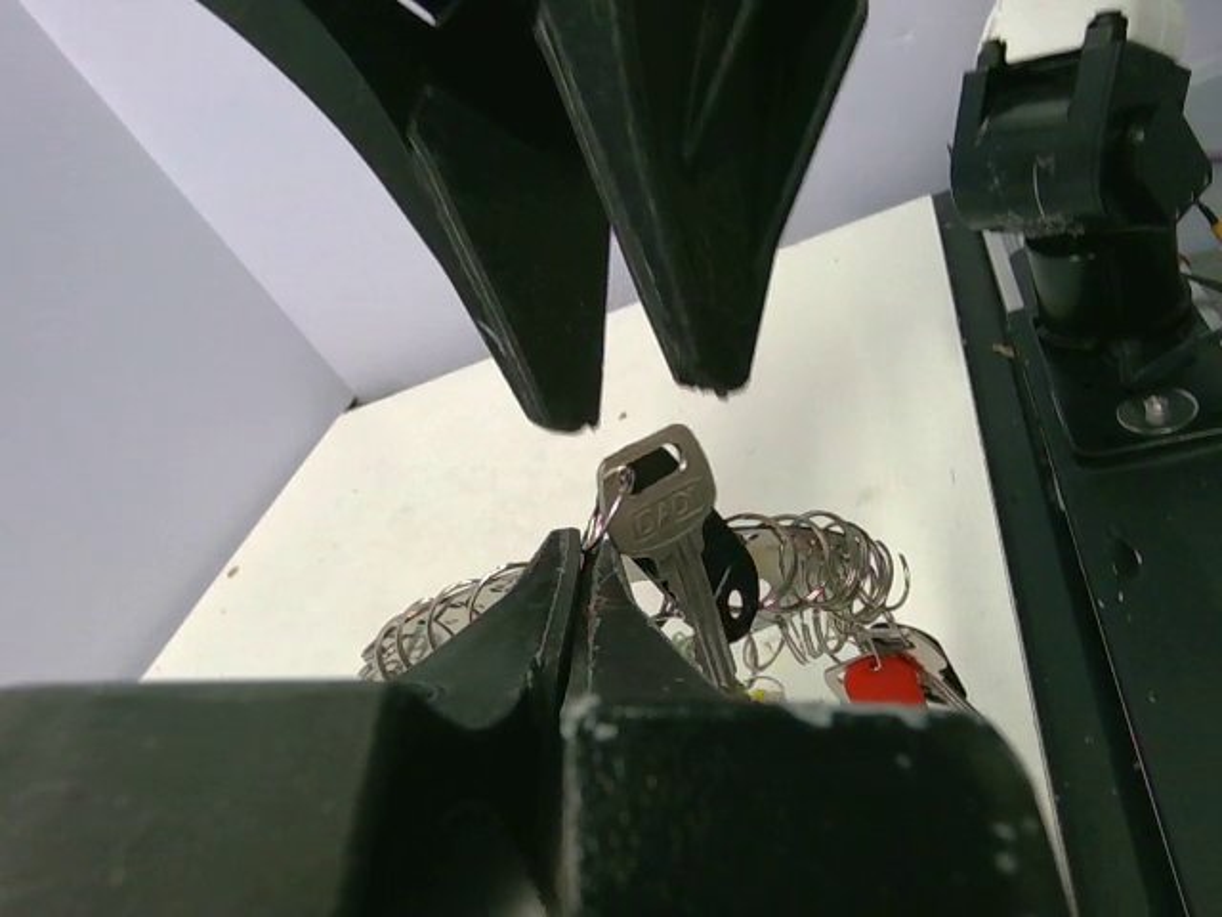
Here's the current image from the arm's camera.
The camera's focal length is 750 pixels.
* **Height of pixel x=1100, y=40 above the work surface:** 16.0 cm
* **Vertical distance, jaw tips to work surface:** 19.6 cm
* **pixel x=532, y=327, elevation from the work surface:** 23.2 cm
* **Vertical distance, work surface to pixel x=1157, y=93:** 12.8 cm
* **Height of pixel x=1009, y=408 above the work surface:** 0.0 cm
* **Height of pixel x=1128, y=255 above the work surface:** 6.0 cm
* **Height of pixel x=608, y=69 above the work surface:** 26.8 cm
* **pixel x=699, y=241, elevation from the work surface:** 23.9 cm
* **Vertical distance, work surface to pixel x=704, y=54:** 26.1 cm
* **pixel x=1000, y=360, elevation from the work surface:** 0.0 cm
